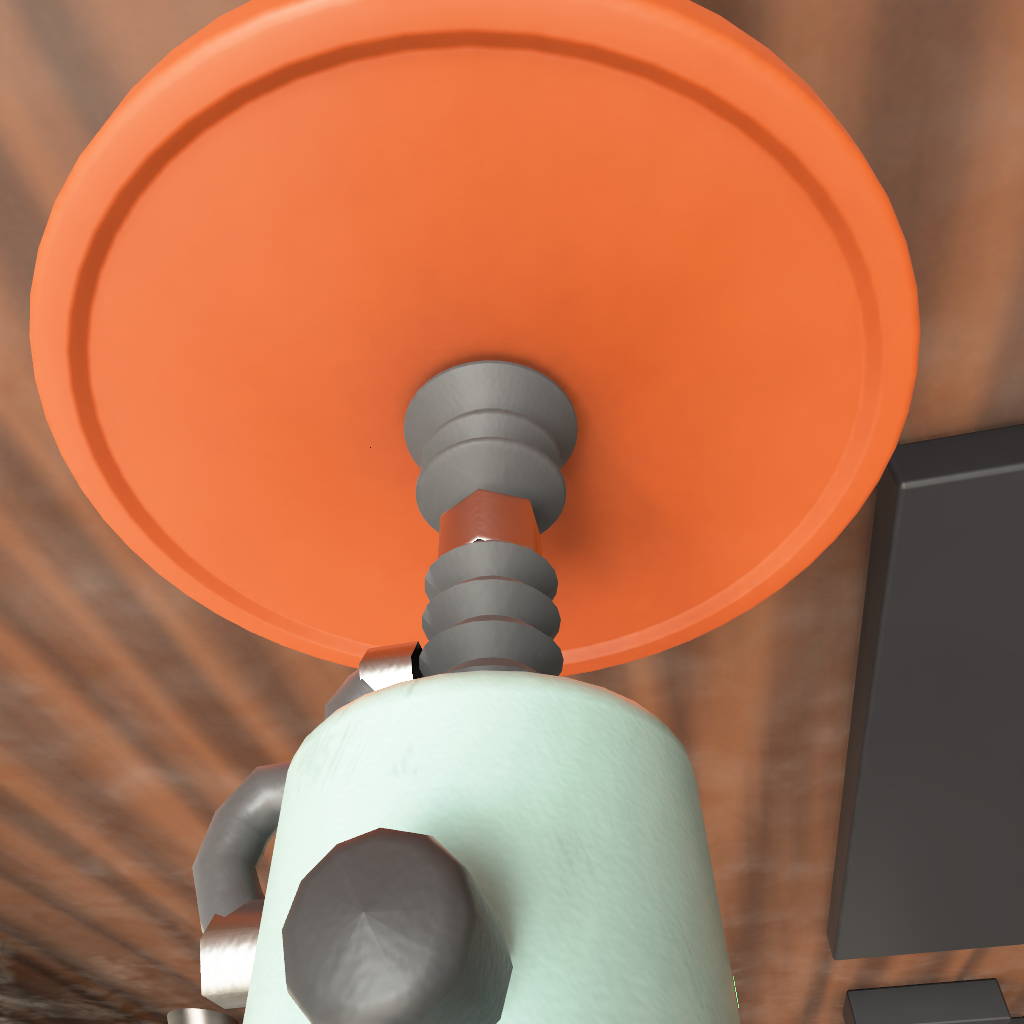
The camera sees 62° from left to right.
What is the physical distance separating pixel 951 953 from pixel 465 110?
0.696 metres

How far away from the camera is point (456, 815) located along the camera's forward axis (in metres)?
0.063

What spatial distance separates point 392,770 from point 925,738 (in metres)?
0.342

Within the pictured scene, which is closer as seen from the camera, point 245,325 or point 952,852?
point 245,325

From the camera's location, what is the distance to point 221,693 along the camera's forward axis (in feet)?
1.148

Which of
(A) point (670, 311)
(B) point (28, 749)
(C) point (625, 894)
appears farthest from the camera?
(B) point (28, 749)

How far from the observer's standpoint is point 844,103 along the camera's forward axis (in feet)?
0.614

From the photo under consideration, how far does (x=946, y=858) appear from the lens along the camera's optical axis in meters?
0.439

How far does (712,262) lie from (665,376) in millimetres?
18

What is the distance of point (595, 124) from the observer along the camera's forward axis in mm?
95

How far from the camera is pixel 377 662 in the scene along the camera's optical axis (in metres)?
0.095

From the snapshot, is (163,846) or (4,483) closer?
(4,483)

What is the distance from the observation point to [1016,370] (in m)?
0.240

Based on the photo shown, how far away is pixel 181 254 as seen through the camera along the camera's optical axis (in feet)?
0.345

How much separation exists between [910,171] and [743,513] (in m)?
0.112

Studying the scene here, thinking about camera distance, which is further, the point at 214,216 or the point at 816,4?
the point at 816,4

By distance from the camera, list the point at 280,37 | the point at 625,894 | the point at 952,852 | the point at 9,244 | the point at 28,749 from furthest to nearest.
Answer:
1. the point at 952,852
2. the point at 28,749
3. the point at 9,244
4. the point at 280,37
5. the point at 625,894

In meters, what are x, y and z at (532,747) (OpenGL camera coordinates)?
(0.002, -0.018, -0.067)

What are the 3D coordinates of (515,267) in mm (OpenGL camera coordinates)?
(0, 31, -107)

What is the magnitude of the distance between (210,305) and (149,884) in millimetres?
480

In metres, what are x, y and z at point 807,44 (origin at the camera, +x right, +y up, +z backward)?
(0.061, 0.097, -0.178)

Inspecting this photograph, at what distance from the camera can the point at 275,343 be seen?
11.5 centimetres

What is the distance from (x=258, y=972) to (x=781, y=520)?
0.105 meters
